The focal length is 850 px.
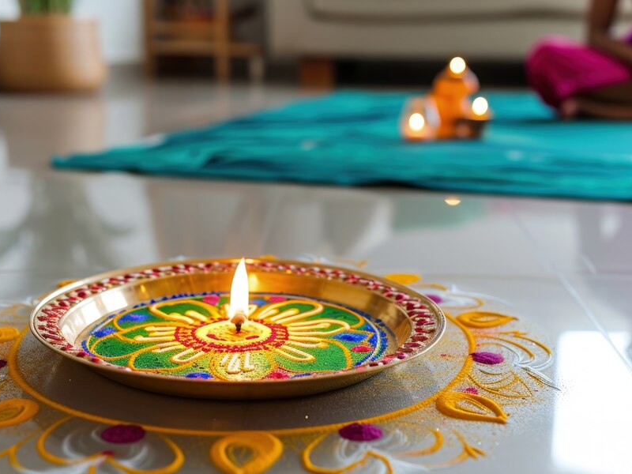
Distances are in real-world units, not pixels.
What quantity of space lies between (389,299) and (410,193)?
79 centimetres

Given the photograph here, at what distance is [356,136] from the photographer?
219cm

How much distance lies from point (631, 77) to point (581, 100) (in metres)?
0.16

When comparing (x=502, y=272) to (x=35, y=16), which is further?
(x=35, y=16)

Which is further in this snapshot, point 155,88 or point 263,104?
point 155,88

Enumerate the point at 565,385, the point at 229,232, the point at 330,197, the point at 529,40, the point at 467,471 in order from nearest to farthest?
the point at 467,471 < the point at 565,385 < the point at 229,232 < the point at 330,197 < the point at 529,40

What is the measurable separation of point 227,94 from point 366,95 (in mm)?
630

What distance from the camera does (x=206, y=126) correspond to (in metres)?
2.48

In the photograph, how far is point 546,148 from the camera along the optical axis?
2.01m

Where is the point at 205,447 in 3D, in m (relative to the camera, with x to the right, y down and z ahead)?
(-0.07, 0.14, 0.56)

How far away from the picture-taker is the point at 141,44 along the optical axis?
15.7ft

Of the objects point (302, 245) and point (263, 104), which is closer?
point (302, 245)

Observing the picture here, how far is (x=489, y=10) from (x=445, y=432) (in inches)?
132

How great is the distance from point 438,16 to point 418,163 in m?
2.19

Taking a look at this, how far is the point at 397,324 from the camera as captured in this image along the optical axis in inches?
29.2

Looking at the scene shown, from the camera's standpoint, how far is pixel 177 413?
60 centimetres

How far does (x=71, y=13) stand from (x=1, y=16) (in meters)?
0.29

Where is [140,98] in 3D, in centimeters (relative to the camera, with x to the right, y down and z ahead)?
(-71, -56, 340)

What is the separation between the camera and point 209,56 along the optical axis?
5.05m

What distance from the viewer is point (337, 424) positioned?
23.3 inches

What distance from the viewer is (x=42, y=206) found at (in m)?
1.38

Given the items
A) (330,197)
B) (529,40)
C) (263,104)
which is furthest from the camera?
(529,40)

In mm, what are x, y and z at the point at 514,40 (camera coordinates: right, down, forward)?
(869, -858, 3714)
